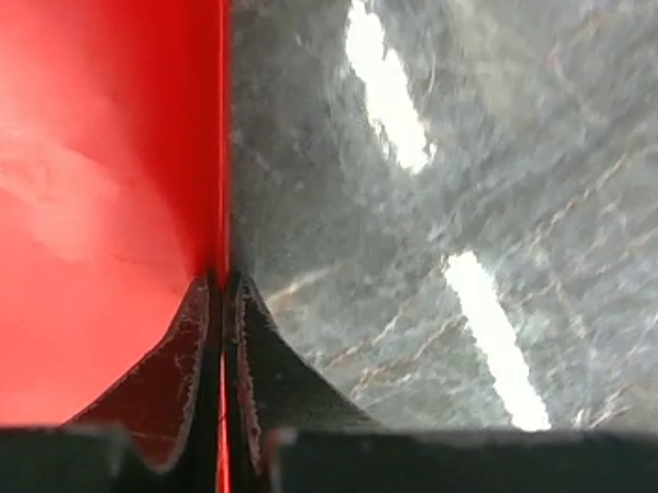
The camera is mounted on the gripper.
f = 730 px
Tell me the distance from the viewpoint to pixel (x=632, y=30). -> 12.7 centimeters.
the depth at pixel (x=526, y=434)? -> 3.6 centimeters.
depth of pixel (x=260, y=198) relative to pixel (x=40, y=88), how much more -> 2.3 centimeters.
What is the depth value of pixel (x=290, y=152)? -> 13.4 centimeters.
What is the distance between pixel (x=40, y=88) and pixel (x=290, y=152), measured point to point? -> 4.6 centimeters.
